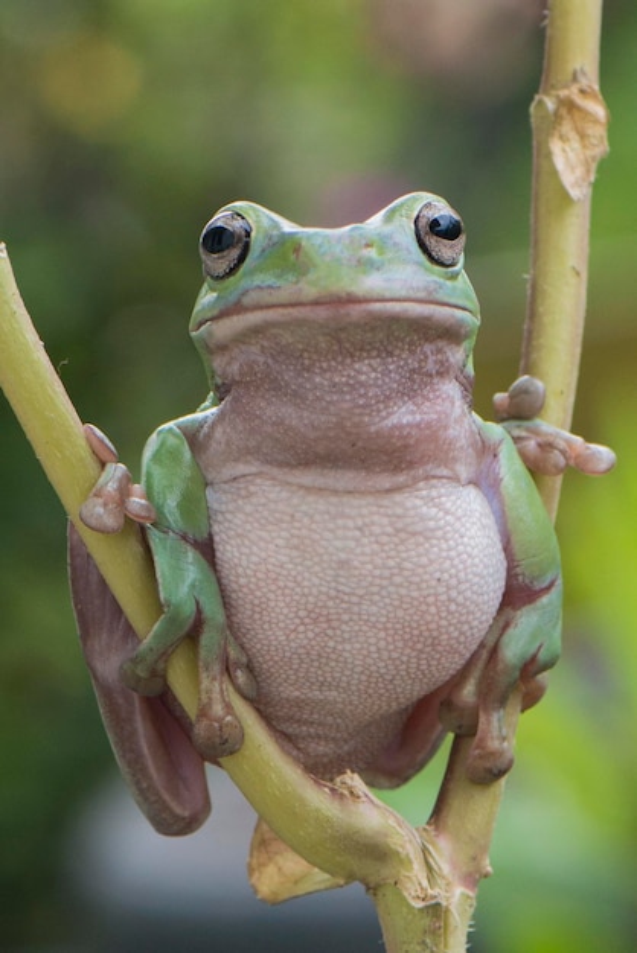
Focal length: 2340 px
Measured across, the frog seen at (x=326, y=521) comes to 1.8 in.
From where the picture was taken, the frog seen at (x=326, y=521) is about 9.2 in away.
